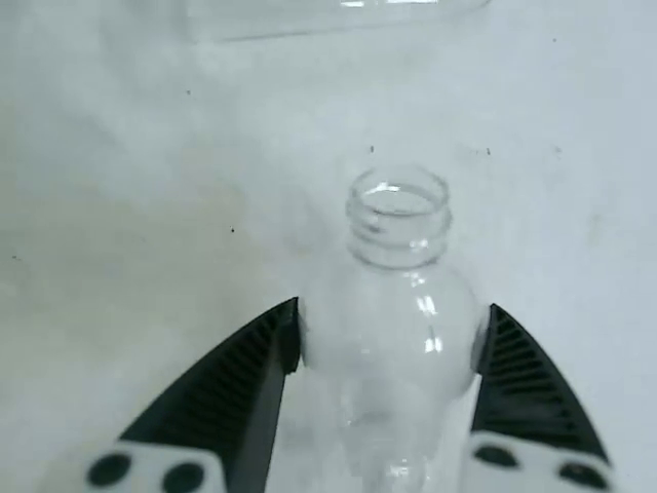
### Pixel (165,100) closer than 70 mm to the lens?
No

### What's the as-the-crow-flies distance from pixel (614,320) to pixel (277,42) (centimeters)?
17.1 cm

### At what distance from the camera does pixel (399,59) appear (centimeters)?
16.0 cm

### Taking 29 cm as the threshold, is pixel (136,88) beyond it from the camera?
No

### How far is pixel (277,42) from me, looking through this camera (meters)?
0.152 m

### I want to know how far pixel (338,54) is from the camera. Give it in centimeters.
15.6 cm

